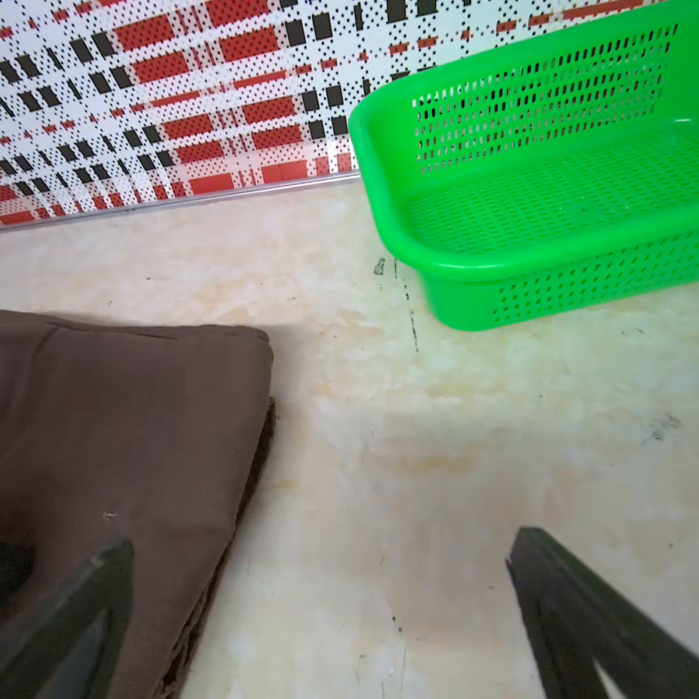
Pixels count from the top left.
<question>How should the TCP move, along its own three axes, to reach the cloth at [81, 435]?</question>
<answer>left by 18.6 centimetres / down by 10.6 centimetres / forward by 17.8 centimetres</answer>
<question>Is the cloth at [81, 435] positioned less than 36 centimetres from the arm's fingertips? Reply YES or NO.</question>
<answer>YES</answer>
